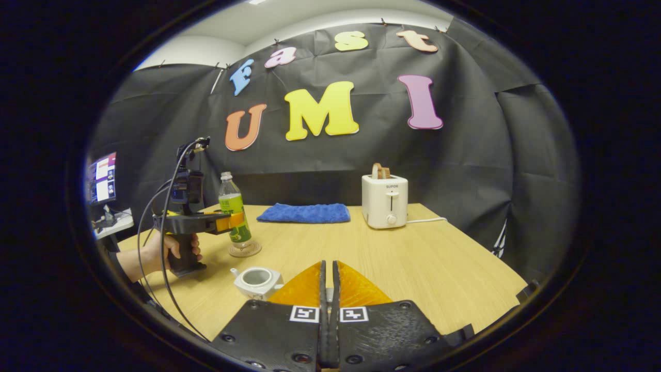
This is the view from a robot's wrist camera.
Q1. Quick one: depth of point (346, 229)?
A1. 48.9 cm

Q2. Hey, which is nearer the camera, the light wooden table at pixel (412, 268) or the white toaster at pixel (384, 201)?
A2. the light wooden table

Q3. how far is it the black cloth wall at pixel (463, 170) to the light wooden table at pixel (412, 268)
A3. 54.7 cm

